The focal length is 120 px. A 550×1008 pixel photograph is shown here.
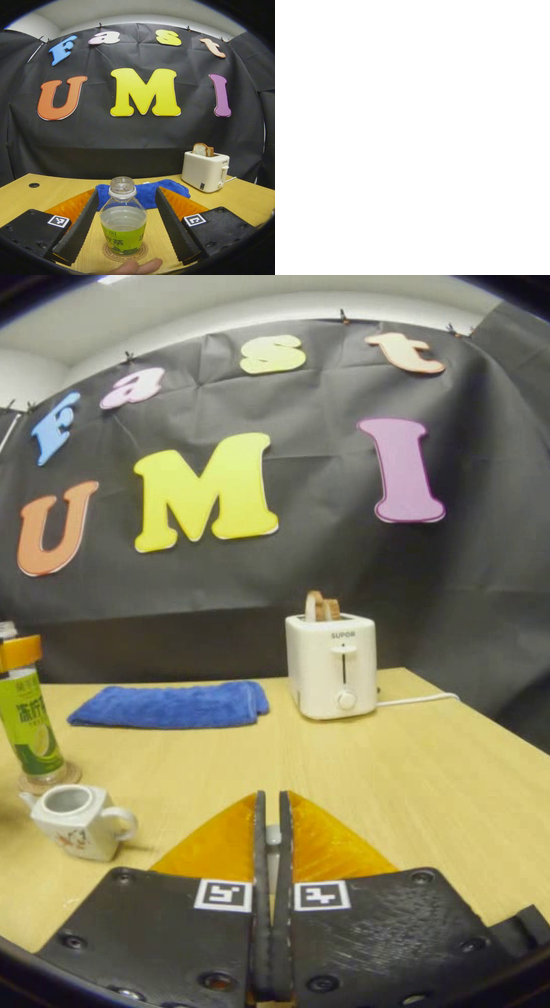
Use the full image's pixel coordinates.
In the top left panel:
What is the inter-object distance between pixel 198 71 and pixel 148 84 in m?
0.361

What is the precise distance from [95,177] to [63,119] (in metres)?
0.325

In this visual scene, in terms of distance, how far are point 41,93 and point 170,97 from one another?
637 mm

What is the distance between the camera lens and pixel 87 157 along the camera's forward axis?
45.7cm

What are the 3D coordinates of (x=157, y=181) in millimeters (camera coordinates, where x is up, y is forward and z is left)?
(-212, 488, -92)

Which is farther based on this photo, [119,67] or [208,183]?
[119,67]

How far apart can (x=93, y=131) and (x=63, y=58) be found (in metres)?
0.550

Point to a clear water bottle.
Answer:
(122, 219)

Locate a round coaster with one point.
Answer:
(111, 255)

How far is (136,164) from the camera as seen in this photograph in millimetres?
489

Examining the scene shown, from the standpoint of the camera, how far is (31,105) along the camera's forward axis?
414mm

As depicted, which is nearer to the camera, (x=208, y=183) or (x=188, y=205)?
(x=188, y=205)

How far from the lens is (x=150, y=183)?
41.9cm

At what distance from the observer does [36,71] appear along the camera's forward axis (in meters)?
0.415

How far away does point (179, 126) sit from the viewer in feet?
1.679

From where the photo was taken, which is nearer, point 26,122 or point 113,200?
point 113,200

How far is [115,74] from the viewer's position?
0.465 meters

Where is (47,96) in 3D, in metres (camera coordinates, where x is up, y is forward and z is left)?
(0.230, 0.432, 0.425)

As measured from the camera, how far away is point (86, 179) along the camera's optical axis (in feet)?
1.555
